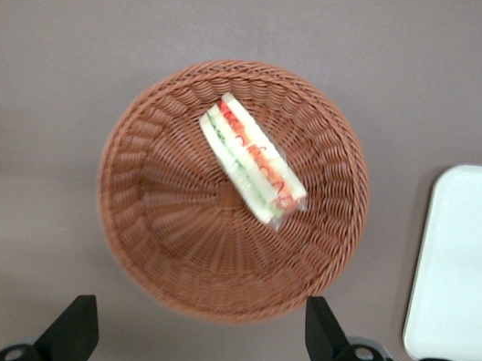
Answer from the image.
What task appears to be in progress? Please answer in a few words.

Picking or placing a sandwich

Set the gripper width for the round reddish-brown wicker basket at (x=146, y=229): how wide is it? Answer in cm.

I'd estimate 29.1 cm.

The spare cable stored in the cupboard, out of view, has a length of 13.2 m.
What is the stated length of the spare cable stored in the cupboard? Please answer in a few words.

13.2 m

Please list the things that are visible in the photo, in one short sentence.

A sandwich in a wicker basket, a white tray-like object, and two black gripper fingers are visible on a grey surface.

Tell me how far into the scene the round reddish-brown wicker basket at (x=146, y=229) sits, measured from the camera. Answer in cm.

Somewhere near 43.2 cm.

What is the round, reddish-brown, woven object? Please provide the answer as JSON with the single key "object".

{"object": "wicker basket"}

Edge to edge, how wide is the sandwich at (x=251, y=160)? Answer in cm.

I'd say 5.2 cm.

